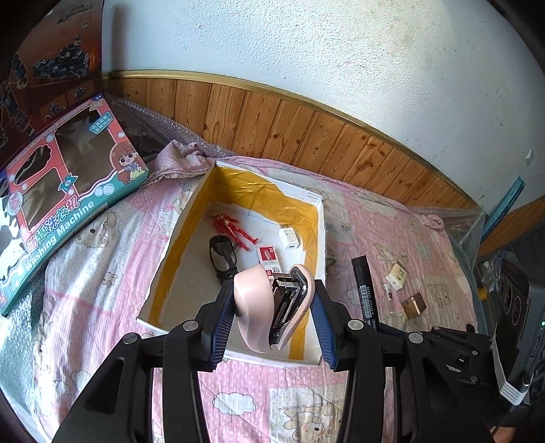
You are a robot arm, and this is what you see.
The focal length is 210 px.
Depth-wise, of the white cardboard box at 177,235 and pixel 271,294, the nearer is pixel 271,294.
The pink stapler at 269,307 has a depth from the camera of 100 mm.
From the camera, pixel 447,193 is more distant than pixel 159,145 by 155 mm.
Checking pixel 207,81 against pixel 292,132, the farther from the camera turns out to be pixel 292,132.
